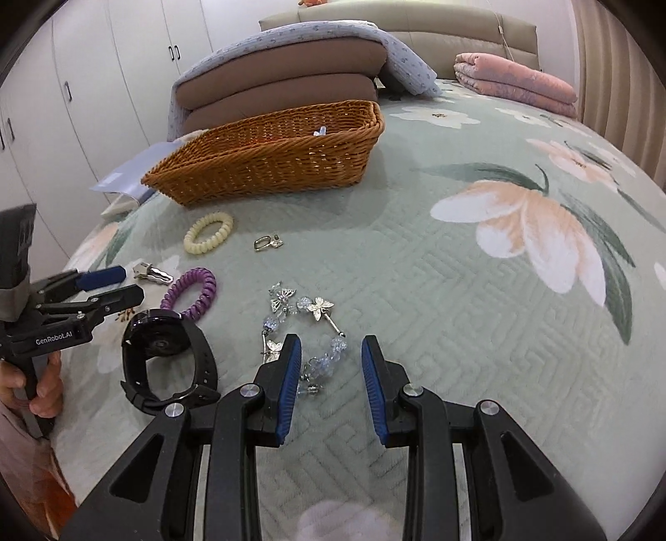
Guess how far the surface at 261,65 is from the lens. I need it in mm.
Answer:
494 mm
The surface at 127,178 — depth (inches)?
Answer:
14.7 in
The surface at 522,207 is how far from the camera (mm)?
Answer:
190 mm
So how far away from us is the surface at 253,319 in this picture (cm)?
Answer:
15.4 cm
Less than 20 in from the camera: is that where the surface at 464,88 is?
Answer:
no
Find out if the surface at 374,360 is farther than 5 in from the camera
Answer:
no
